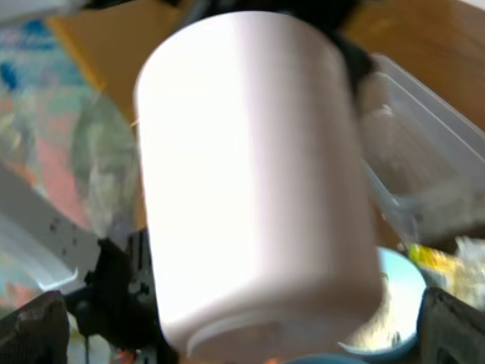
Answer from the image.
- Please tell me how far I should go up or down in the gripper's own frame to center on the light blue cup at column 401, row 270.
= 19.8 cm down.
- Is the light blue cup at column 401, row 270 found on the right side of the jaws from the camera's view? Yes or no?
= Yes.
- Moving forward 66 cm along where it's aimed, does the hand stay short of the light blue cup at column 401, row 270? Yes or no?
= No.
